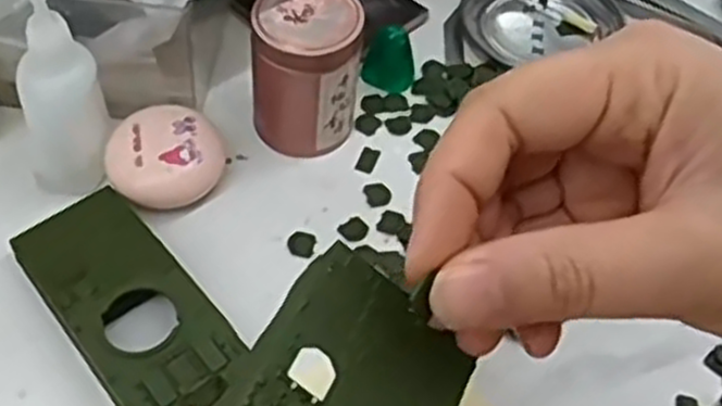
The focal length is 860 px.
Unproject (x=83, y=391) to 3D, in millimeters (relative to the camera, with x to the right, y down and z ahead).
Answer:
(-98, 66, 302)

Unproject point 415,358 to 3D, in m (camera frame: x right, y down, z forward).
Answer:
(0.012, 0.036, 0.202)

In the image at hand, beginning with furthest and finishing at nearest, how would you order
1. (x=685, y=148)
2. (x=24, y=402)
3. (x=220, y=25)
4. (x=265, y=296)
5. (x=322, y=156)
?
(x=220, y=25)
(x=322, y=156)
(x=265, y=296)
(x=24, y=402)
(x=685, y=148)

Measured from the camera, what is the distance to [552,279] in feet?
0.60

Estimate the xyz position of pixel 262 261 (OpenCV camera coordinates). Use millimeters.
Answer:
(-40, 23, 344)

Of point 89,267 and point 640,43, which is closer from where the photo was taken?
point 640,43

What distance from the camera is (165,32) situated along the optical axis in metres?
0.34

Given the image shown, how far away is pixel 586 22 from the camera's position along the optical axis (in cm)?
43.6

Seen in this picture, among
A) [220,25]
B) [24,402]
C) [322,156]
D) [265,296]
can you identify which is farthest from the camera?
[220,25]

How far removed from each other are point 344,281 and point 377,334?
1.4cm

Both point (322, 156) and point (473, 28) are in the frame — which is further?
point (473, 28)

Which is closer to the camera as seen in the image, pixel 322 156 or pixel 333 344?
pixel 333 344

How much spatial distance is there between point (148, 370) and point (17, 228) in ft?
0.29

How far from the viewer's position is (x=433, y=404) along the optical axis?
0.20 m

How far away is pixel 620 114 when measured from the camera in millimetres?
194

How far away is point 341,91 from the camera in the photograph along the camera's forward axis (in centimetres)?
35.0

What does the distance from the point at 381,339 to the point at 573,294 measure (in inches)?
1.75

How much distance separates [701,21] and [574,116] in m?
0.28

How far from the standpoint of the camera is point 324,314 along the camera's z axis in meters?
0.20

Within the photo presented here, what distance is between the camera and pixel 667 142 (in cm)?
19.4

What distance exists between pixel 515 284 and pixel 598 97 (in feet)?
0.15

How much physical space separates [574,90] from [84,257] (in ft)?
0.66

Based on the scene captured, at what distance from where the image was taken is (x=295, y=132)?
369 mm
